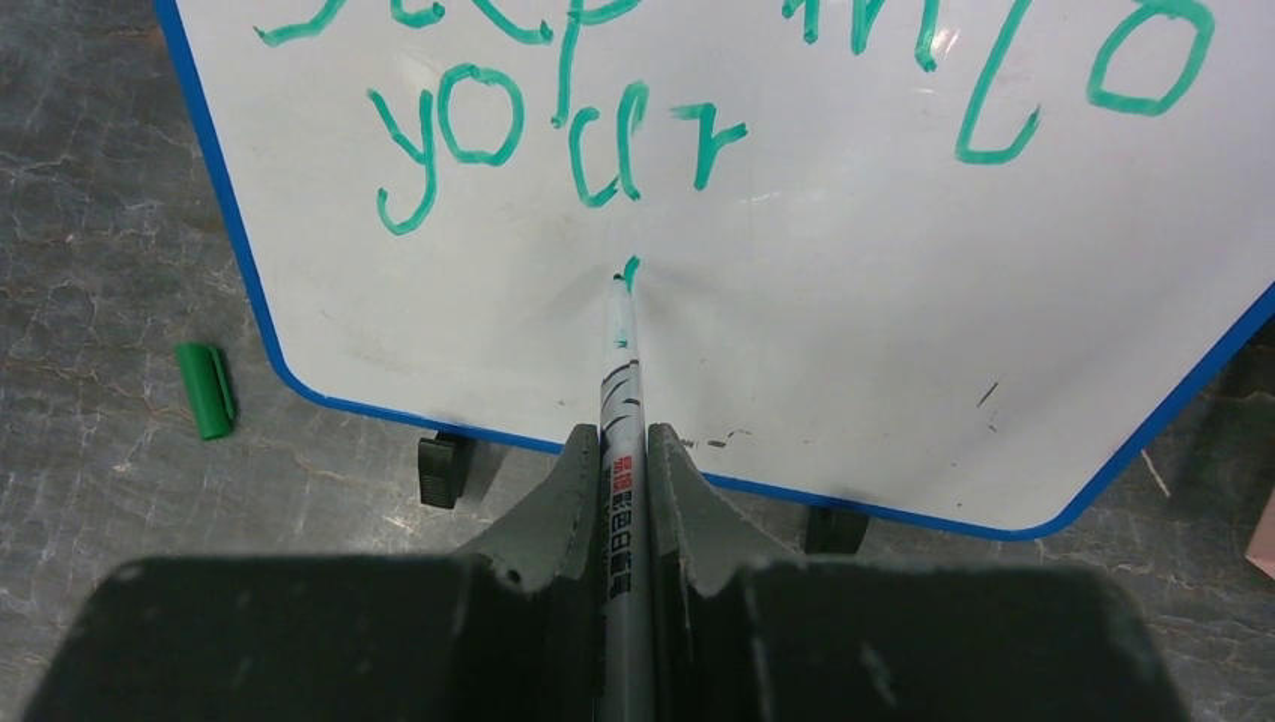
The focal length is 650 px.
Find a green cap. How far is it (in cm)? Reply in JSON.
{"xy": [205, 382], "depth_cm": 26.7}
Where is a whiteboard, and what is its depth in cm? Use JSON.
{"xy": [931, 191], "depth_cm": 16.4}
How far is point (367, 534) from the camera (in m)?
0.265
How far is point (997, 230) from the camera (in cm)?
16.7
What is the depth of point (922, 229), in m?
0.170
